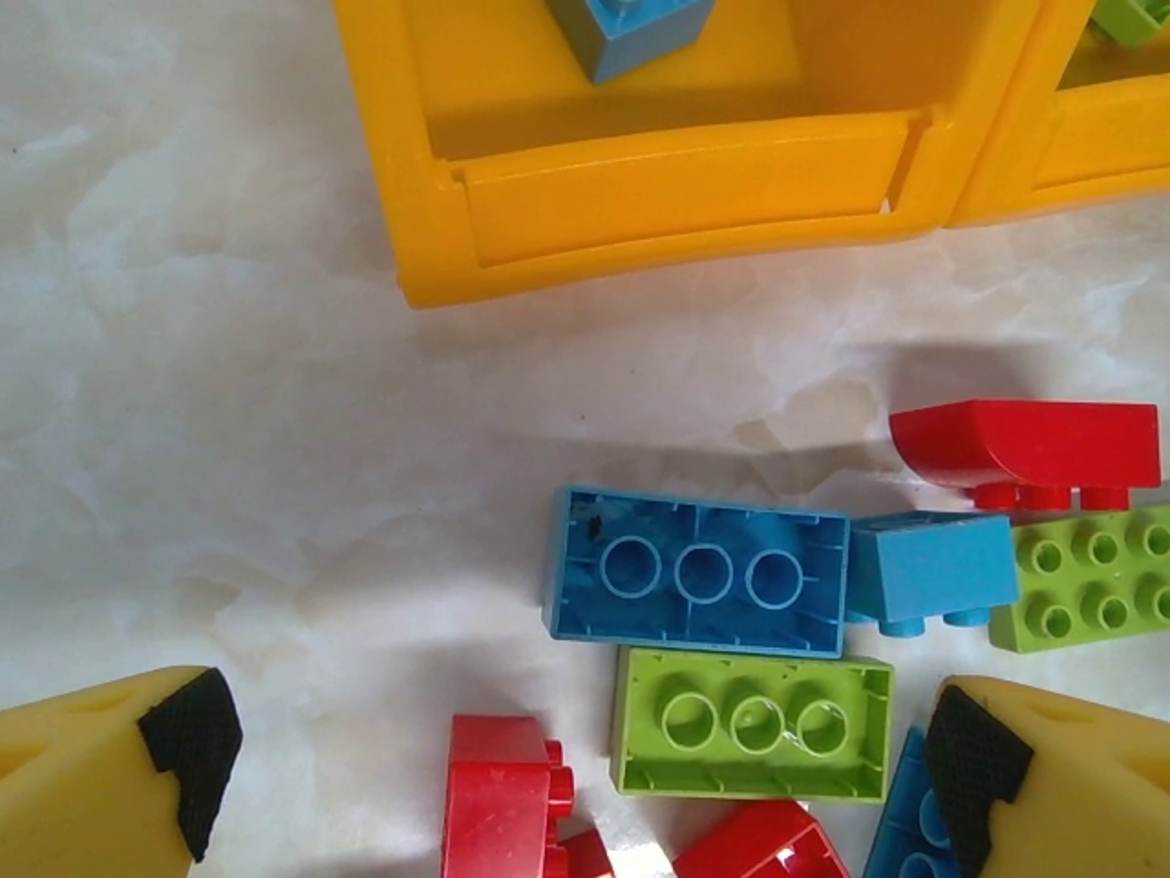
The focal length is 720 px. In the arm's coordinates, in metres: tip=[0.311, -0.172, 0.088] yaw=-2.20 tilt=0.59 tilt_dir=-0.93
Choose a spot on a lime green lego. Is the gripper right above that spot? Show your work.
Lime green lego: at (708, 723)
Where the gripper would land: (516, 624)
Gap right in the image ≈ 0.042 m
Gap up in the image ≈ -0.022 m
Image right, in the arm's axes = (cos(yaw), sin(yaw)) = (cos(-2.20), sin(-2.20)) = (-0.589, -0.808)
Image up, in the arm's axes = (-sin(yaw), cos(yaw)) = (0.808, -0.589)
Move = gap right · image right + gap up · image up = 0.042 · (-0.589, -0.808) + (-0.022) · (0.808, -0.589) = (-0.043, -0.021) m
Target = tip + move = (0.311, -0.172) + (-0.043, -0.021) = (0.268, -0.193) m
Distance to move = √((-0.043)² + (-0.021)²) = 0.048 m
Lined up (within 0.02 m)? 0.048 ≥ 0.02, so no
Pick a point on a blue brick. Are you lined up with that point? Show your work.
Blue brick: at (651, 571)
Where the gripper would land: (516, 624)
Gap right in the image ≈ 0.026 m
Gap up in the image ≈ 0.013 m
Image right, in the arm's axes = (cos(yaw), sin(yaw)) = (cos(-2.20), sin(-2.20)) = (-0.589, -0.808)
Image up, in the arm's axes = (-sin(yaw), cos(yaw)) = (0.808, -0.589)
Move = gap right · image right + gap up · image up = 0.026 · (-0.589, -0.808) + 0.013 · (0.808, -0.589) = (-0.005, -0.029) m
Target = tip + move = (0.311, -0.172) + (-0.005, -0.029) = (0.306, -0.201) m
Distance to move = √((-0.005)² + (-0.029)²) = 0.029 m
Lined up (within 0.02 m)? 0.029 ≥ 0.02, so no
